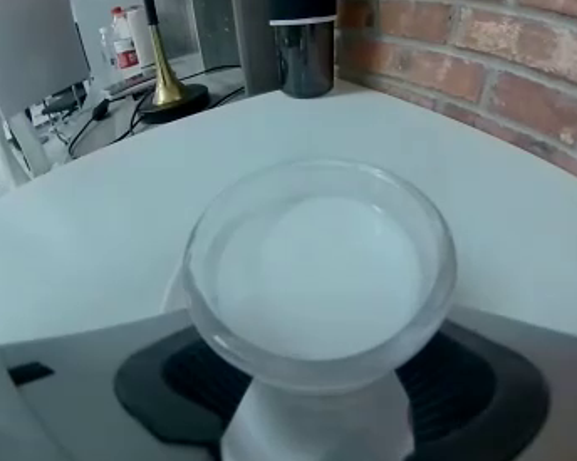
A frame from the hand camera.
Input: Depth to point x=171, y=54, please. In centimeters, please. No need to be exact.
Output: Its depth is about 90 cm.
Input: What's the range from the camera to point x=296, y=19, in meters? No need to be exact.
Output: The depth is 0.24 m.
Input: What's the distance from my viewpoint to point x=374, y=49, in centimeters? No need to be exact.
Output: Somewhere near 29 cm.
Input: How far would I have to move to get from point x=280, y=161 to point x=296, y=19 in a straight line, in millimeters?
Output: Roughly 189 mm.
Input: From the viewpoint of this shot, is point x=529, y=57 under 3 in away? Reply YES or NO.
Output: NO.
